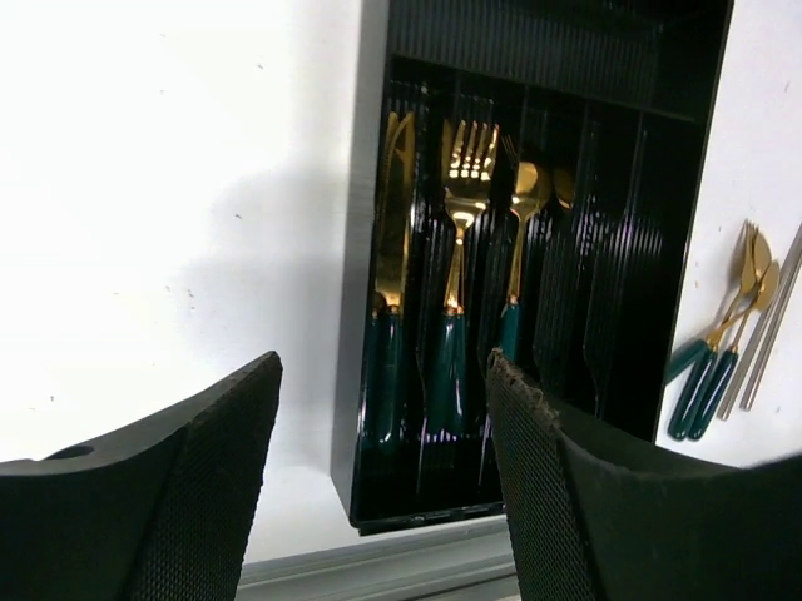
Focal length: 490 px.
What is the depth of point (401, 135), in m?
0.279
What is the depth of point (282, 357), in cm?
28.5
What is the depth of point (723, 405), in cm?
43.0
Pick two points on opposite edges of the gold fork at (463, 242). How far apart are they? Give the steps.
Real size ~ 18.9 cm
Edges: (450, 438), (471, 126)
Apparent size = sqrt((471 - 450)**2 + (438 - 126)**2) = 313 px
